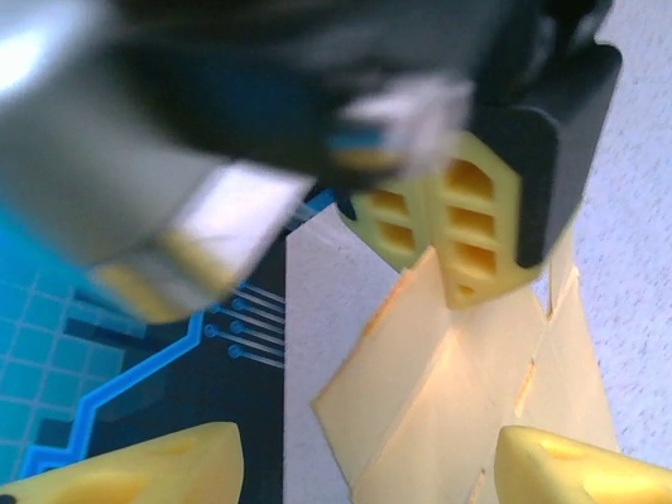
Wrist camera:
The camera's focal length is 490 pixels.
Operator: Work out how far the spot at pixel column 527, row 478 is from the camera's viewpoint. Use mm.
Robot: 74 mm
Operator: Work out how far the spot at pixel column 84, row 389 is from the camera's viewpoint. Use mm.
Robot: 513 mm
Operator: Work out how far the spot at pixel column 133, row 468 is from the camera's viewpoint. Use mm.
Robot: 72 mm
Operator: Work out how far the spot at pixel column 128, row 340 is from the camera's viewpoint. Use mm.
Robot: 572 mm
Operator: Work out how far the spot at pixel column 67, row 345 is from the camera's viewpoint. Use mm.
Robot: 523 mm
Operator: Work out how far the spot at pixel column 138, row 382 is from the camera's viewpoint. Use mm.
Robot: 556 mm
